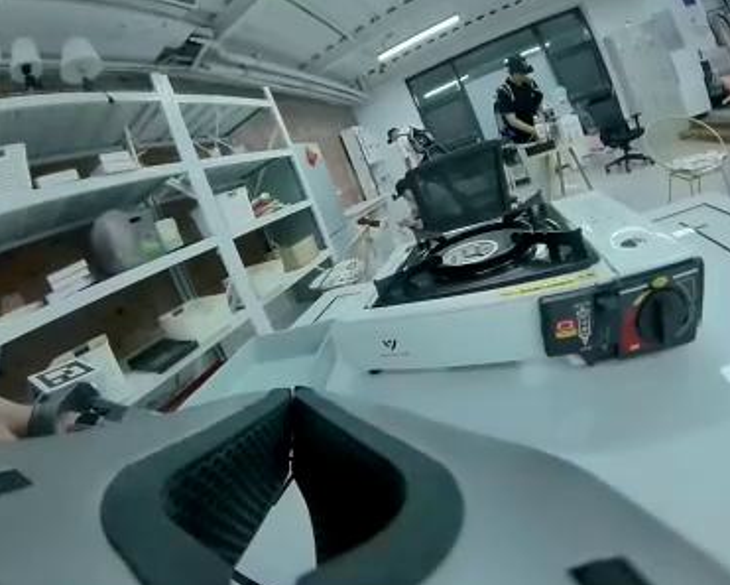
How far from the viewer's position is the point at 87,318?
120.2 cm

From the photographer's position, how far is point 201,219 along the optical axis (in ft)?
5.06

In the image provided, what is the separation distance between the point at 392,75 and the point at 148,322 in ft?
17.46

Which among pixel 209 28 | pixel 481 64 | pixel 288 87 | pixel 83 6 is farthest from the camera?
pixel 481 64

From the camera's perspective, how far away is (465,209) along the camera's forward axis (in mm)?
1500

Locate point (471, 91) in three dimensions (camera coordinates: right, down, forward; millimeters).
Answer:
(1952, -3255, 4341)

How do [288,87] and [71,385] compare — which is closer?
[71,385]

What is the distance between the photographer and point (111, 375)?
0.81 metres

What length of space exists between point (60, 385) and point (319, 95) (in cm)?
457.4

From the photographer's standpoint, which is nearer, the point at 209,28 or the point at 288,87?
the point at 209,28

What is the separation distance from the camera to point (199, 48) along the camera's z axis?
1596 mm

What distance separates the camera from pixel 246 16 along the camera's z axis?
163.3 cm

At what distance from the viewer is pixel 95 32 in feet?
2.85

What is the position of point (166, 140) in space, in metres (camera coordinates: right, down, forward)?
(-1.382, -1.054, 1.608)

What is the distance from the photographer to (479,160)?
4.339 feet

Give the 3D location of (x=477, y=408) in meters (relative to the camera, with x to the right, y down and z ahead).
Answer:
(0.098, 0.101, 0.259)

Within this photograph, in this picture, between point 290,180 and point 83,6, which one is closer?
point 83,6

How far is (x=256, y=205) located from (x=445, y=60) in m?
4.66

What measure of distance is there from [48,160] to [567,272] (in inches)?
81.22

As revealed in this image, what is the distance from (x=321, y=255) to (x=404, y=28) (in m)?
3.69

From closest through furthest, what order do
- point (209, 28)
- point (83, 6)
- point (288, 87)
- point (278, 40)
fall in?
1. point (83, 6)
2. point (209, 28)
3. point (278, 40)
4. point (288, 87)

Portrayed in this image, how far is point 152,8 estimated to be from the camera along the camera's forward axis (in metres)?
1.03

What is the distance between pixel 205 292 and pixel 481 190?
6.004 feet
